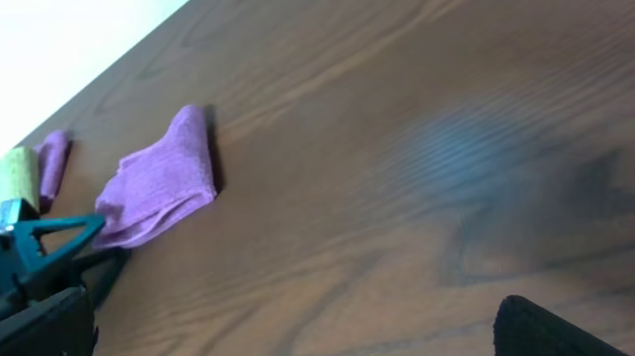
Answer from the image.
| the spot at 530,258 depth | 10.1 in |
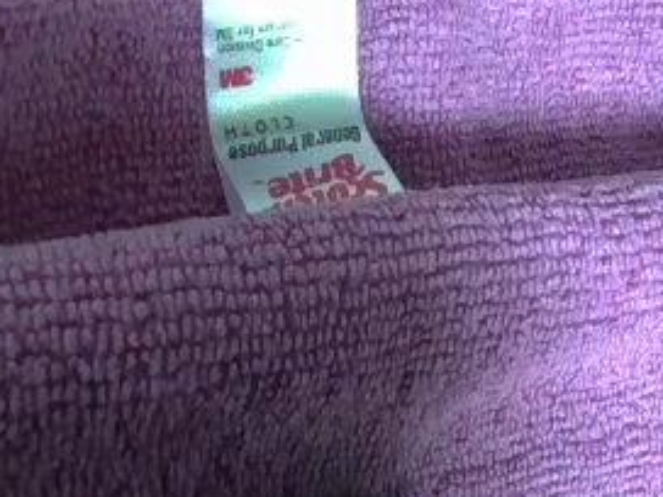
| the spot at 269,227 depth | 3.1 in |
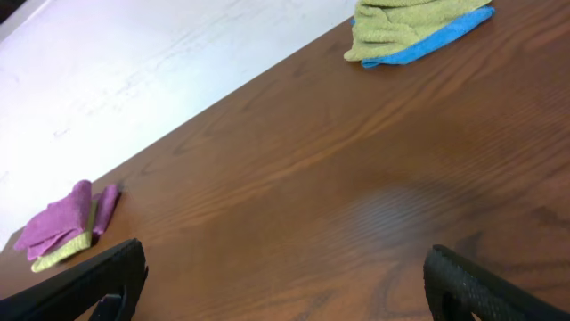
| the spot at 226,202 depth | 19.0 in |
